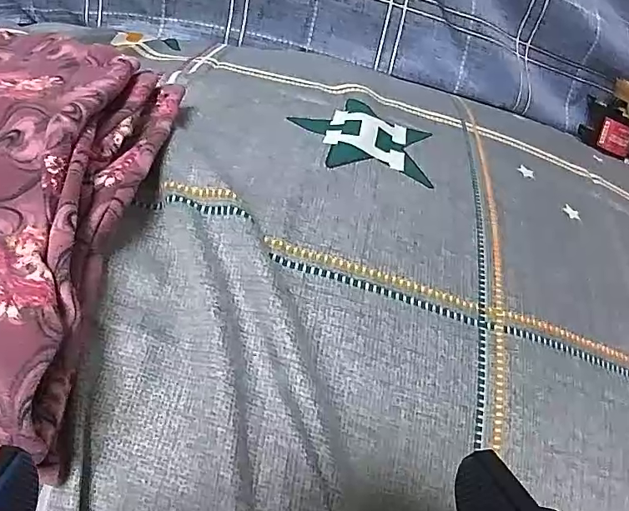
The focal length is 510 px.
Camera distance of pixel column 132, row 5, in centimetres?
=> 45.6
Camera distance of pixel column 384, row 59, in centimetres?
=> 51.5
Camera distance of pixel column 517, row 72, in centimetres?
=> 52.6
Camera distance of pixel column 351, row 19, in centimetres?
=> 48.9
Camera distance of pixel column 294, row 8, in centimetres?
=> 47.8
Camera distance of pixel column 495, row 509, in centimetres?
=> 9.0
